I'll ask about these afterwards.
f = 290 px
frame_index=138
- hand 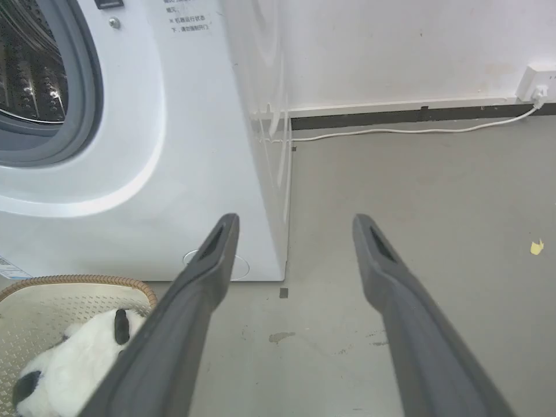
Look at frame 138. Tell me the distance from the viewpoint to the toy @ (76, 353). 38.8 centimeters
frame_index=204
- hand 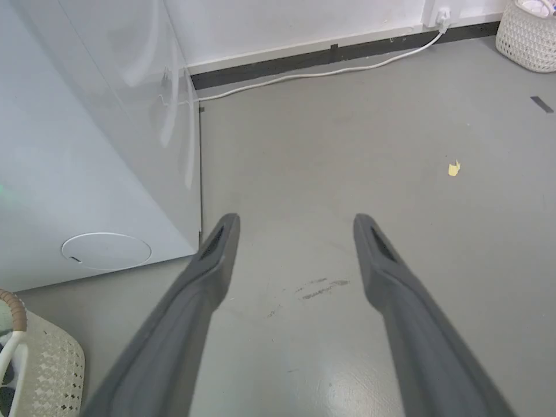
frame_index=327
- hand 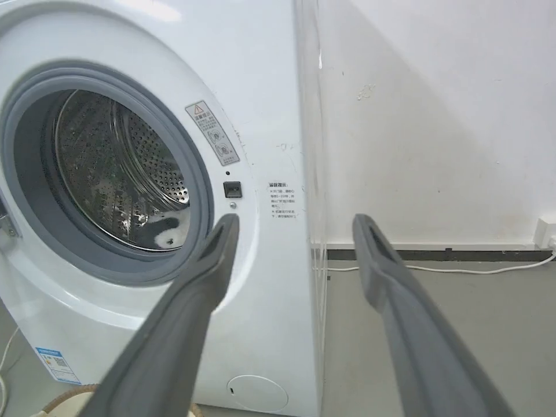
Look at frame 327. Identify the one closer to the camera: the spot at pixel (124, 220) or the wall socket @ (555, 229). The spot at pixel (124, 220)
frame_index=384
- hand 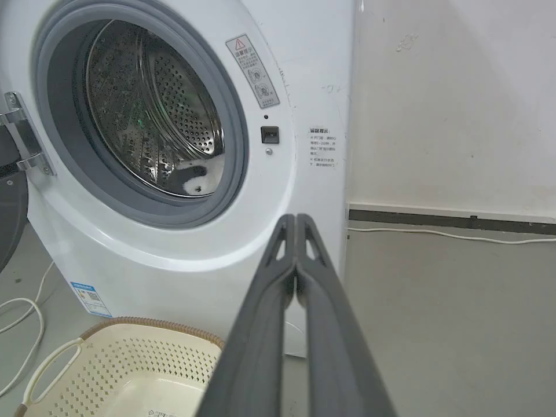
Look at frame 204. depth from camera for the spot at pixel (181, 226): 40.9 centimeters
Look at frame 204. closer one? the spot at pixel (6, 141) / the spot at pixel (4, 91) The spot at pixel (4, 91)
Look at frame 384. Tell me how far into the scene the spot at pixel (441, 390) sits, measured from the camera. 51.3 centimeters
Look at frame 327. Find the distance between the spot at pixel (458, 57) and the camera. 68.1 centimeters
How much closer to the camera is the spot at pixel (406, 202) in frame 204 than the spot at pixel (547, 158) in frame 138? 16.0 centimeters
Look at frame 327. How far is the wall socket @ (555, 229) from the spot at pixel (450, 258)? 29.5 centimeters
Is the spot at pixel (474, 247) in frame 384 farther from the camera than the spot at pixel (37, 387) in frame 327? Yep
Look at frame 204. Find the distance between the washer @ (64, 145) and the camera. 25.8 centimeters
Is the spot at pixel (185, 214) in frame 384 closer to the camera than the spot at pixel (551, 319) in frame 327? Yep
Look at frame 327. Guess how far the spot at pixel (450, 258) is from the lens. 88.5 centimeters
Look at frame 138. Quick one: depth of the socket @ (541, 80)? 68.4 centimeters
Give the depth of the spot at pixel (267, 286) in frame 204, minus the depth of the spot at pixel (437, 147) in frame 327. -32.4 centimeters
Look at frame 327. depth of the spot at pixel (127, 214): 60.7 centimeters
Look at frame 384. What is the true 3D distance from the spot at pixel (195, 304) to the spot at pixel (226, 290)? 9.5 centimeters
